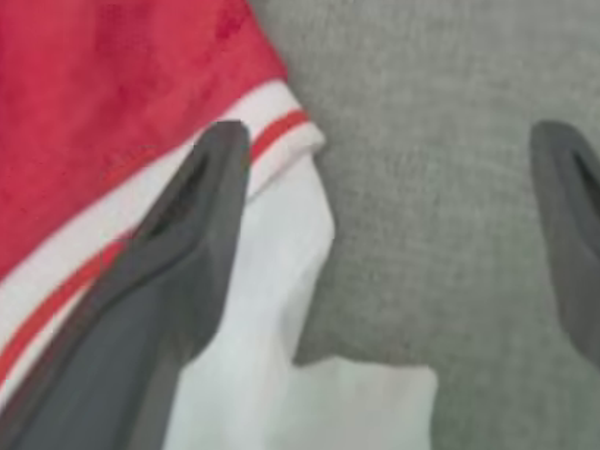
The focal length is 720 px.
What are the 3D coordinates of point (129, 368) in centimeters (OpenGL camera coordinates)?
(-1.7, -1.4, -7.7)

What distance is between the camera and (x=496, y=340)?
15.1cm

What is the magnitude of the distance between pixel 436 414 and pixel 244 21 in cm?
9.4

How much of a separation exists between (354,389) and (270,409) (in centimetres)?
1.7

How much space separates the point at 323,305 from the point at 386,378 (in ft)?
0.064

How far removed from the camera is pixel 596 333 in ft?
0.266

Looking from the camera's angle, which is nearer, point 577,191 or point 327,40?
point 577,191

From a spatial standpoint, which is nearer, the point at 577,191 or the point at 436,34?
the point at 577,191

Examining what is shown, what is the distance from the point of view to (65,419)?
7.2cm

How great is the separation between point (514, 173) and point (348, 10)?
53 mm

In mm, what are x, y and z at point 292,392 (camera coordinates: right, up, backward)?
(-1, -33, -151)

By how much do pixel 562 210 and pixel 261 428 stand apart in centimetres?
8.6

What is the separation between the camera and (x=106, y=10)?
162mm

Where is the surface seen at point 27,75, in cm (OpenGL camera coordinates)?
(-6.1, 3.4, -16.2)

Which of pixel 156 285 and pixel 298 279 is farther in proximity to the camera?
pixel 298 279

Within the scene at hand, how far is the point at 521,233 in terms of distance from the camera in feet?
0.505

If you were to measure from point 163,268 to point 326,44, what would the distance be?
8.9cm

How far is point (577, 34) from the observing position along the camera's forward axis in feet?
0.526

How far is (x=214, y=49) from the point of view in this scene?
0.161 meters

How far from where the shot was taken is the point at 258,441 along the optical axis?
150 millimetres

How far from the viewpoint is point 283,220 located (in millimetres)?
155
